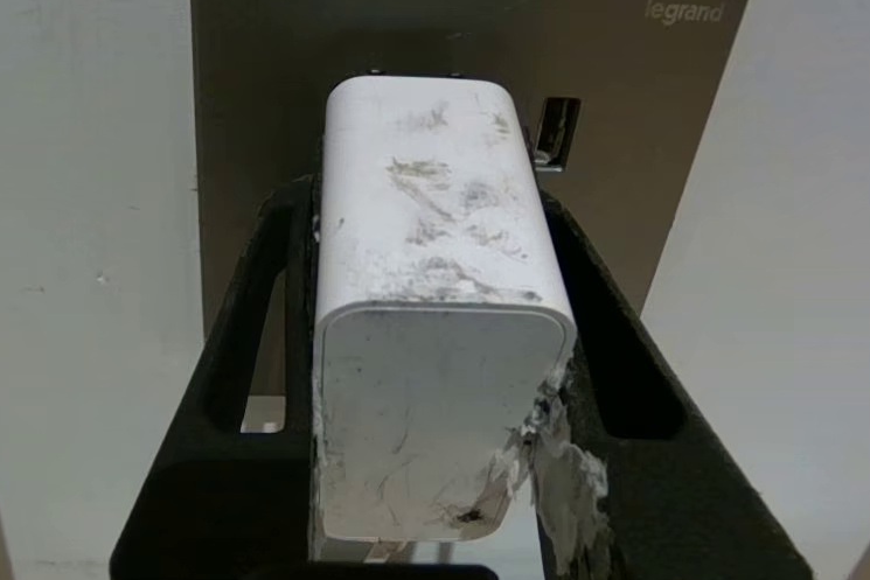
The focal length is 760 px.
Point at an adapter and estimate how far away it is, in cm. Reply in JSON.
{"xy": [440, 300], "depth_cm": 9.0}
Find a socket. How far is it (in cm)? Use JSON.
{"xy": [649, 113], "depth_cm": 13.3}
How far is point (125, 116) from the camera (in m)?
0.139
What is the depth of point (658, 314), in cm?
16.9
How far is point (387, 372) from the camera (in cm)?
9.6
